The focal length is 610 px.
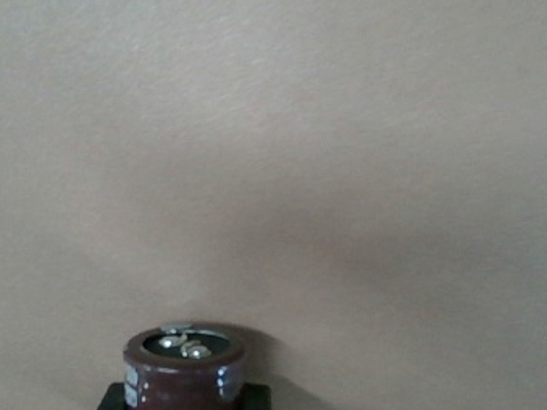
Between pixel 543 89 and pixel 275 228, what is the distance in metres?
0.074

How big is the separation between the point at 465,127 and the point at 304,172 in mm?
41

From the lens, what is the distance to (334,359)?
163 millimetres

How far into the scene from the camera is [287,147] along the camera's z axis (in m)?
0.158

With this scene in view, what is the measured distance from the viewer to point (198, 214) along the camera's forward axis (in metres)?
0.162

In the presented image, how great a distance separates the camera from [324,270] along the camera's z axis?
0.527 ft

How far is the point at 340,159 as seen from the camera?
0.157 metres

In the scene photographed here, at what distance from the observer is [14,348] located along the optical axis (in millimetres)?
172

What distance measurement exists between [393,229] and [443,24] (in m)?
0.052

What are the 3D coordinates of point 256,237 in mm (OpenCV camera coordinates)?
(-5, 9, 161)

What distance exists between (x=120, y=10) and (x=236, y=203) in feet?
0.195

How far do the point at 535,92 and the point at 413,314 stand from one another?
6.2 centimetres

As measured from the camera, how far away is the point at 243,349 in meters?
0.148

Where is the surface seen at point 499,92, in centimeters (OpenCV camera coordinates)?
(5.5, -2.7, 15.2)

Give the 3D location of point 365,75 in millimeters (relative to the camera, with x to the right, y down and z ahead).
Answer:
(23, -32, 154)

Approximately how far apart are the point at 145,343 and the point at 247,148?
56 mm

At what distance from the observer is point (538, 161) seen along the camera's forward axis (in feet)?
0.502

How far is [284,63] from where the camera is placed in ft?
0.510
